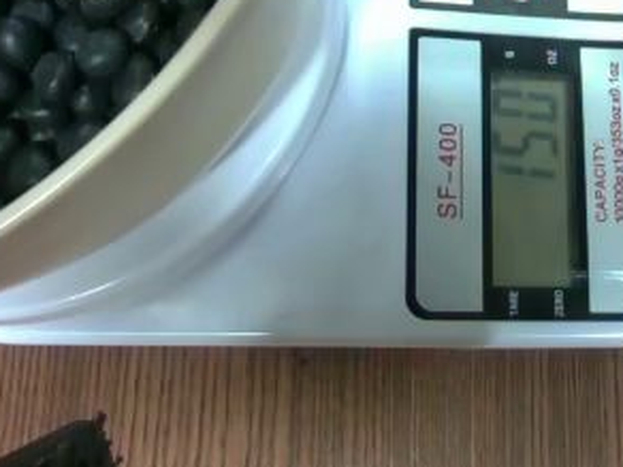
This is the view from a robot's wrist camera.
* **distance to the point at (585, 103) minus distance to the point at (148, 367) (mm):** -28
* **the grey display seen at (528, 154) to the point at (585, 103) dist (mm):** 19
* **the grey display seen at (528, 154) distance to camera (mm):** 155
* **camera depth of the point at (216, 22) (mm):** 79
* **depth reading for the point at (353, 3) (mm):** 163
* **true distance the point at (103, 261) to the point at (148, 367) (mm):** 46
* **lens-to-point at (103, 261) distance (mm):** 146
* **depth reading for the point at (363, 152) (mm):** 158
